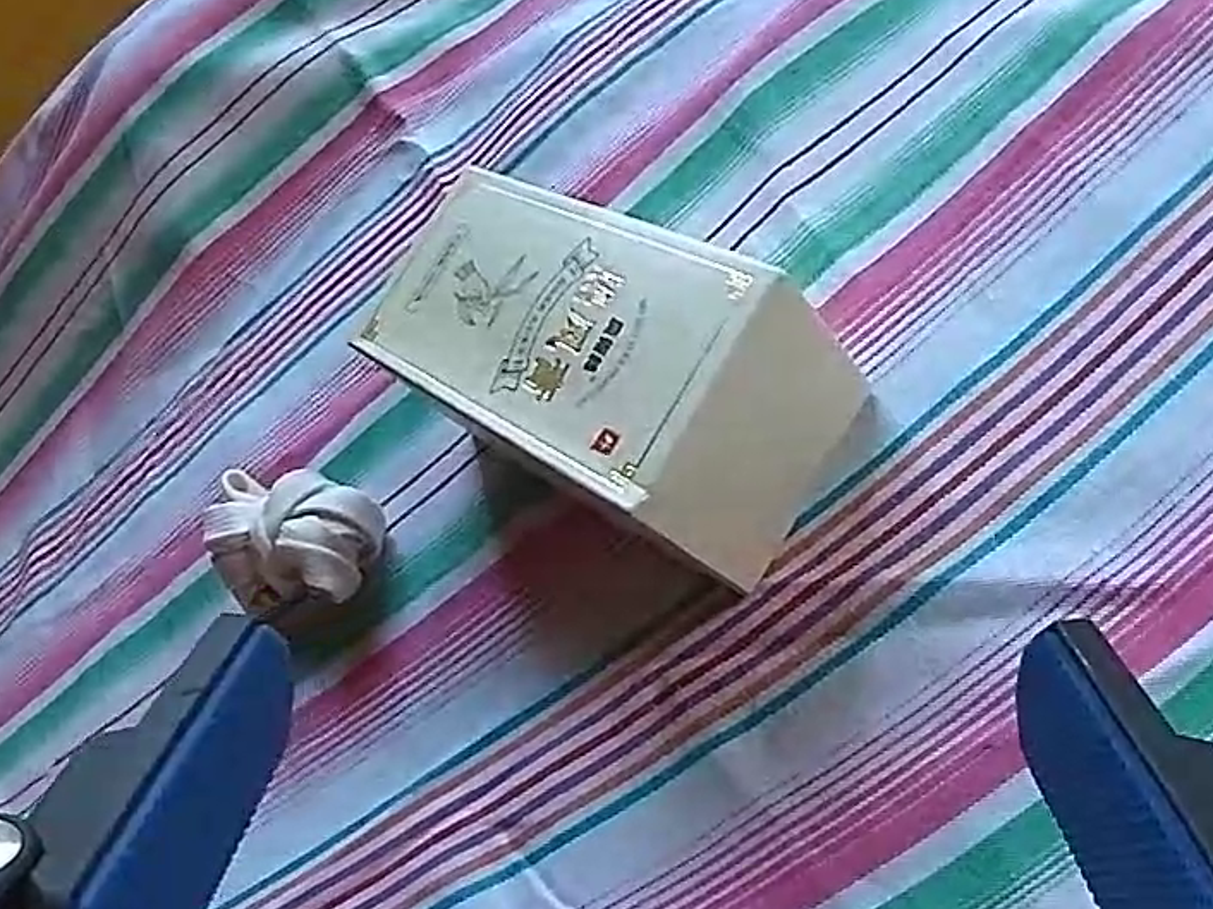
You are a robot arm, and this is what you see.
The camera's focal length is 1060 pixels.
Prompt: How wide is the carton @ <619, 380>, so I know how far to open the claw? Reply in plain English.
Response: The true width of the carton @ <619, 380> is 0.052 m.

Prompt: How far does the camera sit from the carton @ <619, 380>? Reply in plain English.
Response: The estimated depth of the carton @ <619, 380> from the camera is 0.191 m.

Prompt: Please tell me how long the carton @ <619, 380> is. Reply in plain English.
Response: Along its longest axis, the carton @ <619, 380> measures 0.109 m.

